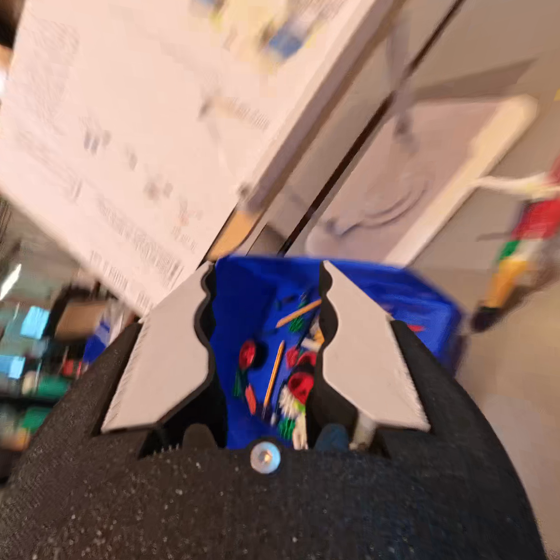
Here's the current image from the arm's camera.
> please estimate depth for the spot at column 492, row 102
10.8 inches
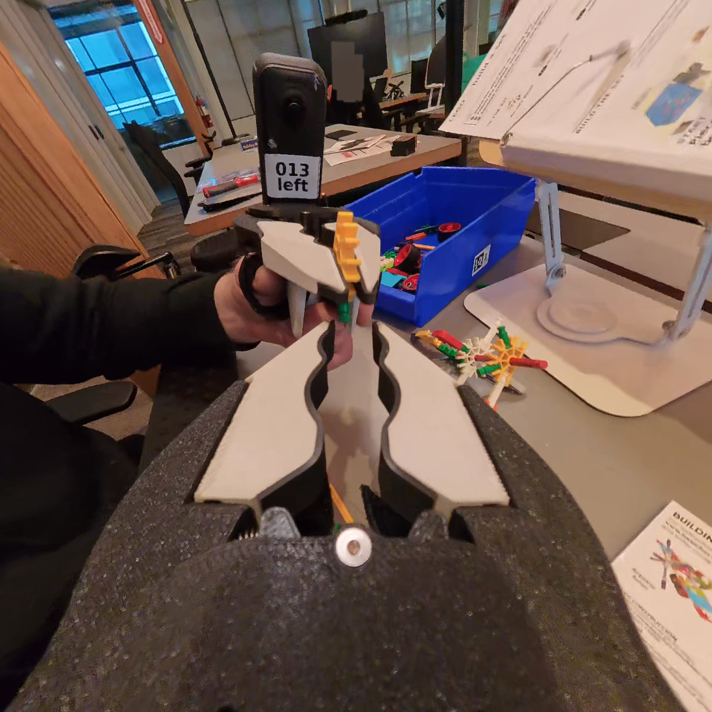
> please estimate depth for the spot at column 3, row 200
20.3 inches
